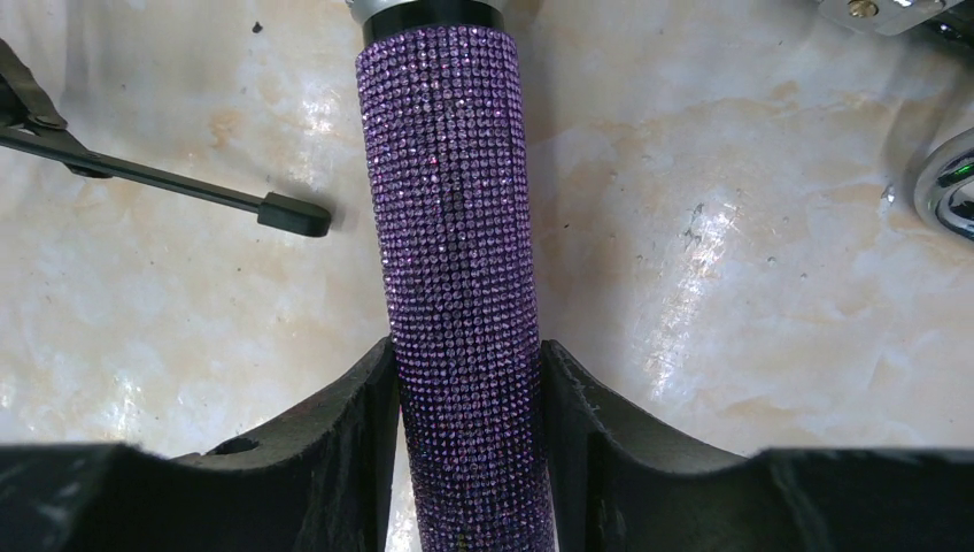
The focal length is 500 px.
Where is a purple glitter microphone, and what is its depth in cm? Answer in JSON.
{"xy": [438, 60], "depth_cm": 11.0}
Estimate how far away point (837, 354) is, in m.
0.15
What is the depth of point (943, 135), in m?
0.13
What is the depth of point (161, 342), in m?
0.20
